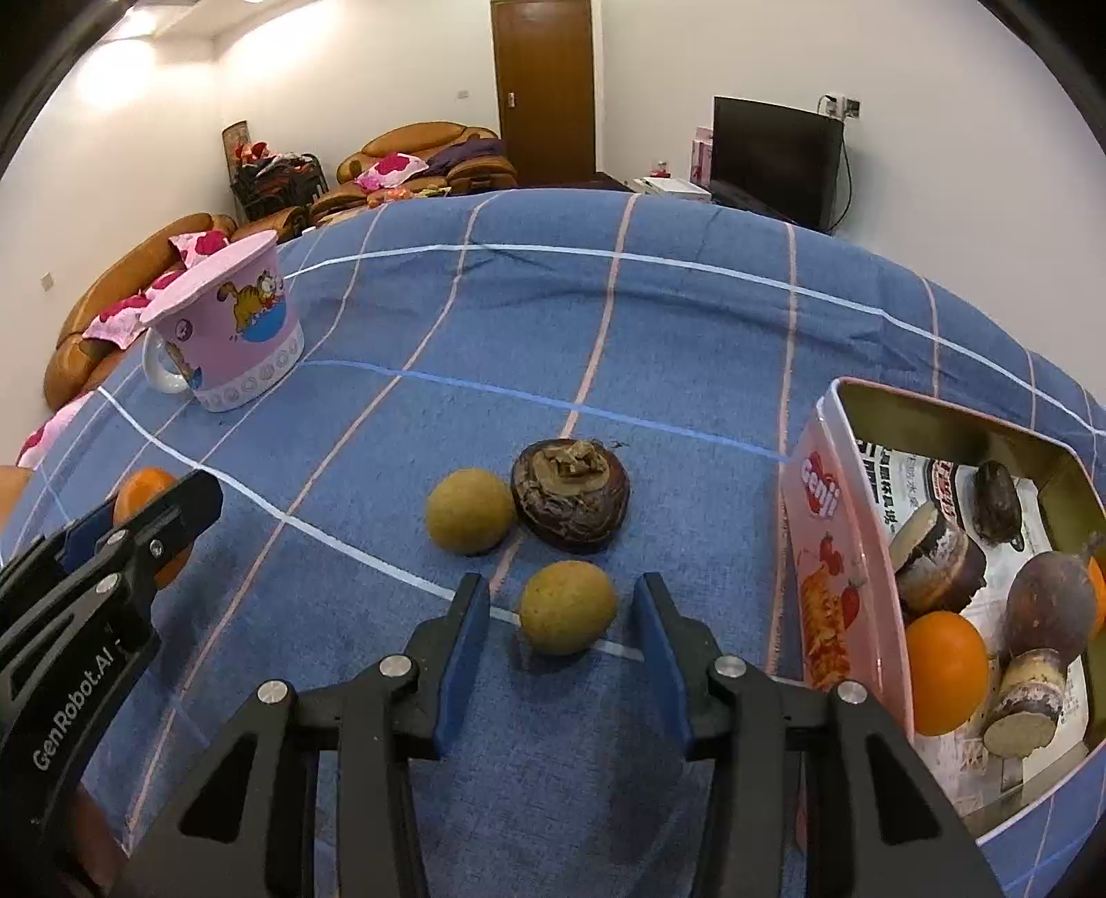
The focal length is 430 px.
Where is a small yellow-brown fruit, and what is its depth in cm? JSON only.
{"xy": [567, 615], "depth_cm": 10.4}
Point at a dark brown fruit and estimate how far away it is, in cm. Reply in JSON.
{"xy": [571, 494], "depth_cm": 12.7}
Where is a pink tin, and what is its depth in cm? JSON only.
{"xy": [827, 553], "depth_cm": 10.6}
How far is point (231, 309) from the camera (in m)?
0.164
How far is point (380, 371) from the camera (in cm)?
20.1
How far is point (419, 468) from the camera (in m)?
0.159
